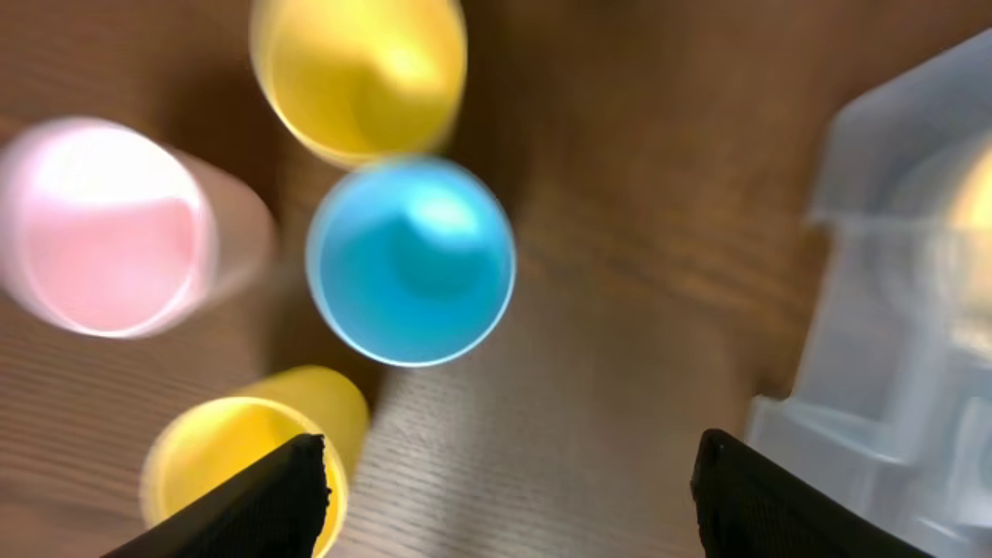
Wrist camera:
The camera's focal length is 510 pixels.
A point further along the ray from the light blue cup at pixel (411,256) past the yellow cup at pixel (233,428) lies on which side of the yellow cup at pixel (233,428), left or right?

left

Which half of the picture would contain the yellow cup at pixel (233,428), right or left, after a flip that keeps the top and bottom edges where they are?

right

